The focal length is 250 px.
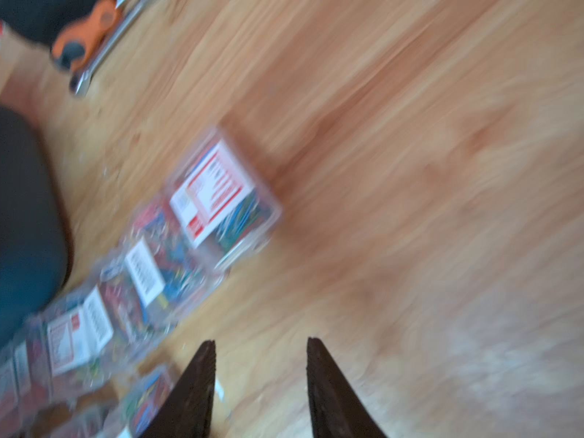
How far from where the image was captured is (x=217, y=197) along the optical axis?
13.3cm

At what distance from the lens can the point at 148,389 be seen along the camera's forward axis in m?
0.159

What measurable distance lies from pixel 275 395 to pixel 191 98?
0.635ft

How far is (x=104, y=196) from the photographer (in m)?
0.203

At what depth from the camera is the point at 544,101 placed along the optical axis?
115mm

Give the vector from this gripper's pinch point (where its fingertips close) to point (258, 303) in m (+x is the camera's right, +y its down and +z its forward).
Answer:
(-0.009, -0.001, 0.052)

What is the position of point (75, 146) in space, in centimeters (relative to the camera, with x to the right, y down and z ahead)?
(-22.1, -6.9, 22.3)

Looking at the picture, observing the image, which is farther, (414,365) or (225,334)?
(225,334)

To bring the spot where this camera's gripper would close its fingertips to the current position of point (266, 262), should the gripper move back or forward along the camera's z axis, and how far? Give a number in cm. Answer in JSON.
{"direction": "forward", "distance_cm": 5.3}

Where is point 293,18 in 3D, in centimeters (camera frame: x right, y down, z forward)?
(0.0, -11.9, 15.5)

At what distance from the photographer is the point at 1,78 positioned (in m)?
0.294

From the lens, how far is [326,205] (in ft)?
0.457

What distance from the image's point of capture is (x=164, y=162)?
7.16 inches

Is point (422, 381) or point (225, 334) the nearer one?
point (422, 381)

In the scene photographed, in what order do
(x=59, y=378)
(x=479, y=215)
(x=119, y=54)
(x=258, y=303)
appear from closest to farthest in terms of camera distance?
1. (x=479, y=215)
2. (x=258, y=303)
3. (x=59, y=378)
4. (x=119, y=54)

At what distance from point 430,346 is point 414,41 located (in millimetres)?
139

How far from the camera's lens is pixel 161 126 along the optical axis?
18.6 cm

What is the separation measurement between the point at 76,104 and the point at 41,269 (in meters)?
0.159

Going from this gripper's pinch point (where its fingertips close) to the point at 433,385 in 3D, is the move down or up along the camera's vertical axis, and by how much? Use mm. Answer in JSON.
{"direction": "down", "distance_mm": 20}

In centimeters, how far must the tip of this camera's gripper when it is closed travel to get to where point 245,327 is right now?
5.8

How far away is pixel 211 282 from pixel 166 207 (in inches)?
2.12

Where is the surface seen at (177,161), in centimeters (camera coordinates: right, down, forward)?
(-8.8, -4.1, 17.7)

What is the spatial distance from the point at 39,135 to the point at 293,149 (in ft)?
1.034

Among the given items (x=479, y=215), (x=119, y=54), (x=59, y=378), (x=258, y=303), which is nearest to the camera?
(x=479, y=215)

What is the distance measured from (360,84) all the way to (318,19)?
50 millimetres

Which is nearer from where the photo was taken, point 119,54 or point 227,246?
point 227,246

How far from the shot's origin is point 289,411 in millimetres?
137
